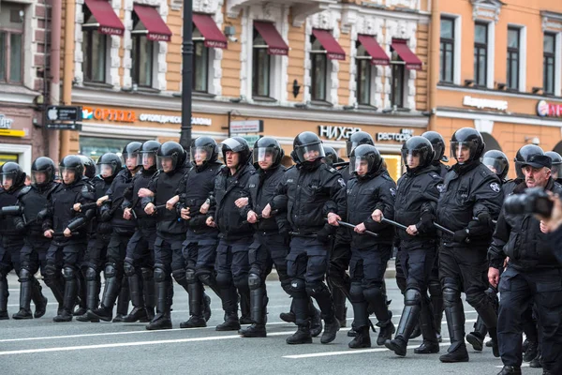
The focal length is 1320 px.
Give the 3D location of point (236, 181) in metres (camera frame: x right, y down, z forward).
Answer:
(-0.46, -0.06, 13.62)

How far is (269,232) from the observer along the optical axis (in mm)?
13148

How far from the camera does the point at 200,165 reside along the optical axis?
14.2 m

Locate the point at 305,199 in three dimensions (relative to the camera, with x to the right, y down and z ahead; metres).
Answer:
(0.24, 0.11, 12.55)

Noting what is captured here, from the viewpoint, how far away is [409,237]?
11.8 meters

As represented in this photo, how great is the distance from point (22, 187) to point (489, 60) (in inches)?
950

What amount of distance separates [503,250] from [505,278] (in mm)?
240

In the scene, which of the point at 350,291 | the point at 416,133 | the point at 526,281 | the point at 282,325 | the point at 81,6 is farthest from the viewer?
the point at 416,133

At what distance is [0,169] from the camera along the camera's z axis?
1627cm

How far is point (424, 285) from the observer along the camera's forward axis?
1172cm

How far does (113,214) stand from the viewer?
1505 cm

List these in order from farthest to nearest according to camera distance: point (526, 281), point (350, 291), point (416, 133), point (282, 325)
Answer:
point (416, 133), point (282, 325), point (350, 291), point (526, 281)

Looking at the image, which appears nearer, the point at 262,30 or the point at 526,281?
the point at 526,281

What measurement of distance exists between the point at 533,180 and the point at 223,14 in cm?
2298

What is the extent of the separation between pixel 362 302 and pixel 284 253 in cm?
123

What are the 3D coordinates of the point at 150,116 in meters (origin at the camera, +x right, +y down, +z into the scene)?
(-3.01, -1.63, 30.44)

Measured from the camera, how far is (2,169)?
16141 millimetres

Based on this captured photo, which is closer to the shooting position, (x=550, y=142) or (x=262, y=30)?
(x=262, y=30)

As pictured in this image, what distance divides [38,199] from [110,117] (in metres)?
14.0

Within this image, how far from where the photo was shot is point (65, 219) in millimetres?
15391

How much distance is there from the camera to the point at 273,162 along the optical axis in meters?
13.3

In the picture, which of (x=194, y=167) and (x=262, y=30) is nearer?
(x=194, y=167)

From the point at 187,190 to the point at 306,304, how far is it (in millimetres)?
2214
